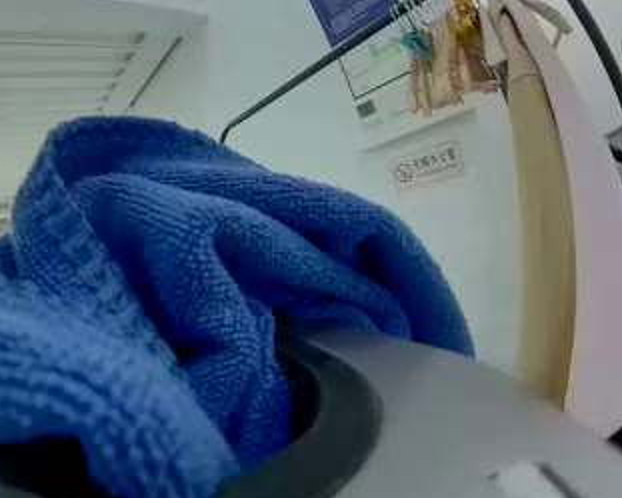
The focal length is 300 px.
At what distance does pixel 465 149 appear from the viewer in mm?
943

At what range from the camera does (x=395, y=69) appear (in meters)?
0.92

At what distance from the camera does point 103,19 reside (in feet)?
3.08

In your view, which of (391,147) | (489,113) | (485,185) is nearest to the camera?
(489,113)

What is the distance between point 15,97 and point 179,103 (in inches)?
56.99

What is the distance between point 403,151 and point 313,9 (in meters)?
0.65

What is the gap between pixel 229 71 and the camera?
52.73 inches

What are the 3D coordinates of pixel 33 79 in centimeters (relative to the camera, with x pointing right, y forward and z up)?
(-196.6, 131.3, 112.9)

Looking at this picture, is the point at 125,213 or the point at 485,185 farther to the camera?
the point at 485,185

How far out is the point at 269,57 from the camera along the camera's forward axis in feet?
3.86

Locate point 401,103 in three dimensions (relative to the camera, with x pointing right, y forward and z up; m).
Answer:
(0.322, 0.956, 0.458)

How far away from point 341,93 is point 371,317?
1.14 meters

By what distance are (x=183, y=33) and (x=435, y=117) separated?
1454 mm

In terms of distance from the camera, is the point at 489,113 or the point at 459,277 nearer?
the point at 489,113

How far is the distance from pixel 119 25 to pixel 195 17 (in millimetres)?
439

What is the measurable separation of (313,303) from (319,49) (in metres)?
1.22

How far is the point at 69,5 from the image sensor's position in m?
0.74

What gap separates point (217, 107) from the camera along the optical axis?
1.49 meters

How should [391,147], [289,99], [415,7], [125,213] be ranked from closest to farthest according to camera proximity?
1. [125,213]
2. [415,7]
3. [391,147]
4. [289,99]

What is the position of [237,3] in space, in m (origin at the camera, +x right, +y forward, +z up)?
(-0.295, 1.139, 1.199)

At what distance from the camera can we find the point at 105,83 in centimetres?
182.2

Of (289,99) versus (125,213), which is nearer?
(125,213)

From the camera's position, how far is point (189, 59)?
1.48 m
